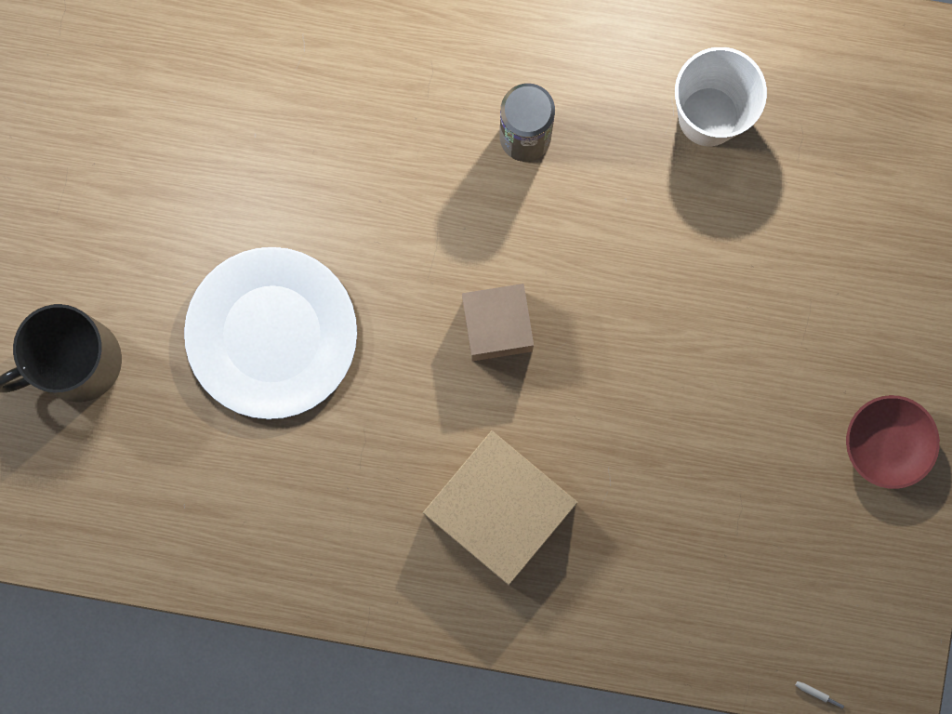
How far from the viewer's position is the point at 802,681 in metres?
2.130

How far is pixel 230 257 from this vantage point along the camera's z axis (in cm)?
217.6

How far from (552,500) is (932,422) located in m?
0.391

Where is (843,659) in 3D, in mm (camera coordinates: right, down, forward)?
(369, 304, 2132)

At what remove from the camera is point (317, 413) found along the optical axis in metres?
2.159

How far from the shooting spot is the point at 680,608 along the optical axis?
2.138m

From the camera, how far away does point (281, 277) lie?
7.104 feet

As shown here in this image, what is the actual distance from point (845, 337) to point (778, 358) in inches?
2.83

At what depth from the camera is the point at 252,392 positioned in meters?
2.151

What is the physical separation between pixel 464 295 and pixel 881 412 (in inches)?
17.32

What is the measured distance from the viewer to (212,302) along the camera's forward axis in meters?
2.159

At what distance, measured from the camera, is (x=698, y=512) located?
7.044ft

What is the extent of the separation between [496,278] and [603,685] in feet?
1.397

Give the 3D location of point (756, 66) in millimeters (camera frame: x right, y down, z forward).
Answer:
(275, -285, 2080)
